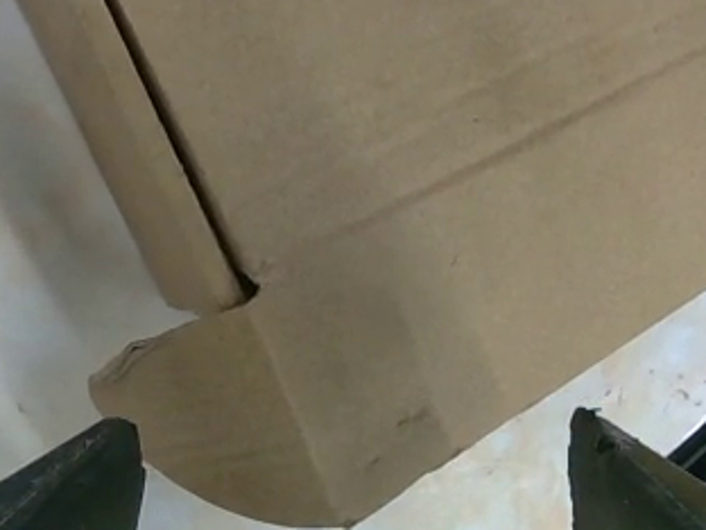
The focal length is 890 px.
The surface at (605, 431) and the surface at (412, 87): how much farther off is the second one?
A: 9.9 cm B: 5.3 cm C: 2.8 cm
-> C: 2.8 cm
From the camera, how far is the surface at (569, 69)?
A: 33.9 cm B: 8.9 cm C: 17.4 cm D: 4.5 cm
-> C: 17.4 cm
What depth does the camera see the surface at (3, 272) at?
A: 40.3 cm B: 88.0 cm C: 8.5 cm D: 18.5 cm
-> D: 18.5 cm
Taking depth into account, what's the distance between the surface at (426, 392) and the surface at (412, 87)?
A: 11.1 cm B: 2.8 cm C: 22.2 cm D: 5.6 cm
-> D: 5.6 cm
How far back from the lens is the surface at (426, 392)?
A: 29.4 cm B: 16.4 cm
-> B: 16.4 cm
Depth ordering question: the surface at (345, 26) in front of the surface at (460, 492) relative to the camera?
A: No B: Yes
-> B: Yes
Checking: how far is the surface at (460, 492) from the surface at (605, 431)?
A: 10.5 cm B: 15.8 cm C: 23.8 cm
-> A: 10.5 cm
